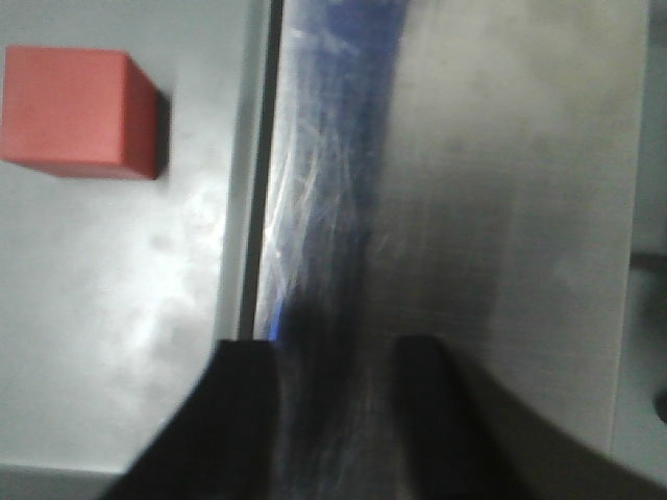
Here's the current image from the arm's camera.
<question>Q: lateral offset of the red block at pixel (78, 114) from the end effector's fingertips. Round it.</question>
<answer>left 0.07 m</answer>
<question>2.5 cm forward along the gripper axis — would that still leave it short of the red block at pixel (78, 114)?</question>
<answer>yep</answer>
